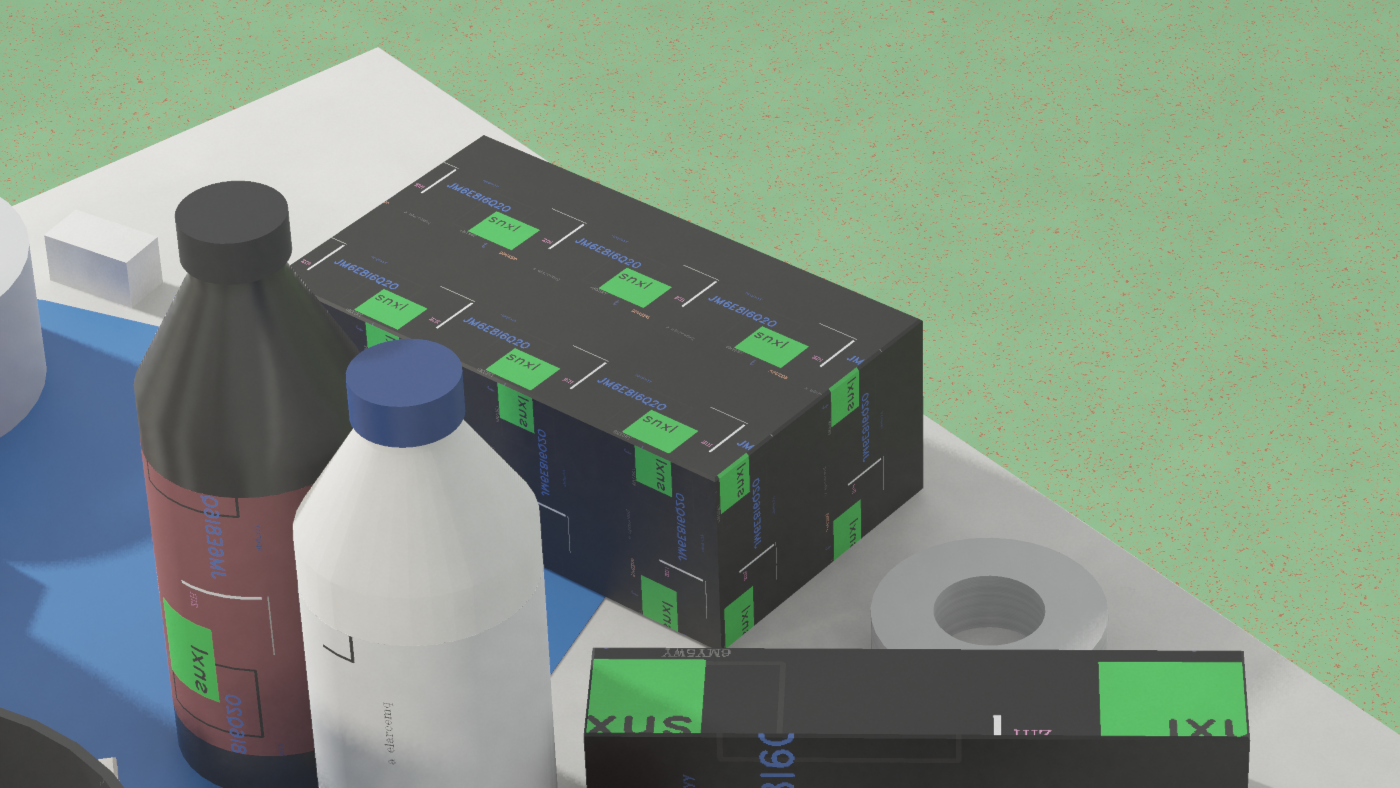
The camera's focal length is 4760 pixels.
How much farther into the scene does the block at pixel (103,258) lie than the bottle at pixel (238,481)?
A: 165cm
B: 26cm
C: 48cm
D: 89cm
B

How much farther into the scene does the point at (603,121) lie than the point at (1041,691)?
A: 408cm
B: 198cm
B

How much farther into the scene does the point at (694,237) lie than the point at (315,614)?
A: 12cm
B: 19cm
B

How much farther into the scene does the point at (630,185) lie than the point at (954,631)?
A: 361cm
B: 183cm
B

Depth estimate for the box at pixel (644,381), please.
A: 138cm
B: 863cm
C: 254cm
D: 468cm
A

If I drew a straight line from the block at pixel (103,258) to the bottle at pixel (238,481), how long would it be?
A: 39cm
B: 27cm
B

